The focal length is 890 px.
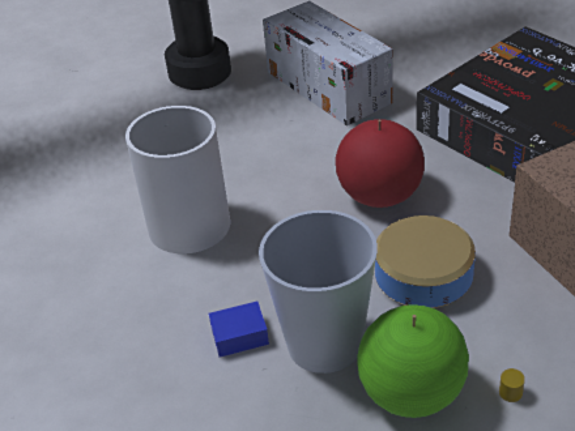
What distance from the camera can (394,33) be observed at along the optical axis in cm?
107.3

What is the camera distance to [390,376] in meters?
0.61

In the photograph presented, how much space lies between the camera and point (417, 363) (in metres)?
0.60

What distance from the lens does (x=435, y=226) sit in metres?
0.75

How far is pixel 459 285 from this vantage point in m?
0.72

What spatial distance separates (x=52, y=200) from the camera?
2.874 feet

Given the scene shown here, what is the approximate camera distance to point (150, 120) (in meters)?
0.79

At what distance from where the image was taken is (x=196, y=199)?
76.9 cm

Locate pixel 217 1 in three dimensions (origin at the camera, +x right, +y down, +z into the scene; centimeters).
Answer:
(-8.9, -27.6, 116.0)

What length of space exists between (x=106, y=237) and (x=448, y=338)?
0.35m

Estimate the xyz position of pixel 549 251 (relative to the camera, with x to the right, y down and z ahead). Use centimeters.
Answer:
(22.2, 3.1, 73.5)

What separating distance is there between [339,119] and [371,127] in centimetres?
14.3

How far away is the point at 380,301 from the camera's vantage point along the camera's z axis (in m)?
0.74

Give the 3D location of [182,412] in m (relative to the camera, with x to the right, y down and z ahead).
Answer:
(-0.077, 0.146, 0.675)
